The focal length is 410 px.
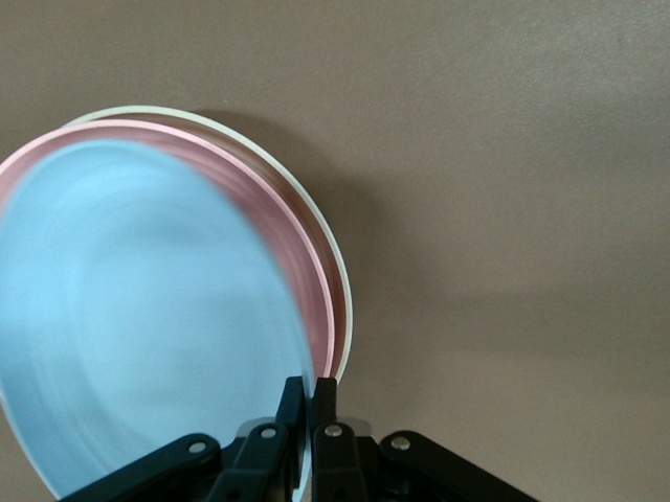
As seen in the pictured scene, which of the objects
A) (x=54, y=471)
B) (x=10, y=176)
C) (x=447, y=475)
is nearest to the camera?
(x=447, y=475)

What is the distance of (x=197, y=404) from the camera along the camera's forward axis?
0.210 metres

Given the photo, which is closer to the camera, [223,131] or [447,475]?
[447,475]

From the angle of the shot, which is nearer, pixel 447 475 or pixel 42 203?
pixel 447 475

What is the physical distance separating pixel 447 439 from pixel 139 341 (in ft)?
0.572

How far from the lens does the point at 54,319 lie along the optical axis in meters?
0.206

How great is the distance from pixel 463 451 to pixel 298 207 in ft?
0.533

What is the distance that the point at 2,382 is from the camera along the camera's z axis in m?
0.204

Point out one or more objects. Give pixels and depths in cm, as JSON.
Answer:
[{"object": "beige plate", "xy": [332, 274], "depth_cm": 19.3}]

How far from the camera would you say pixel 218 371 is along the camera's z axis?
20.3 cm

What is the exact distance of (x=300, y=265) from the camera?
178 millimetres

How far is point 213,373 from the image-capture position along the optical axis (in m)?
0.204

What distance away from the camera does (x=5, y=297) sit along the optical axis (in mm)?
196

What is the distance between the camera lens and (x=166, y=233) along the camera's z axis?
18.7 centimetres

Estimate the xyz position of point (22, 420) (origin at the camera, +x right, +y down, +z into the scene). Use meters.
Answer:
(-0.162, 0.086, 0.206)

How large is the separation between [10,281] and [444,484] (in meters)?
0.213

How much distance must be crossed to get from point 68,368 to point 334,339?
0.145m

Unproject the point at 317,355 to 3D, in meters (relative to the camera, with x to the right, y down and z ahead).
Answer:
(-0.009, 0.047, 0.185)
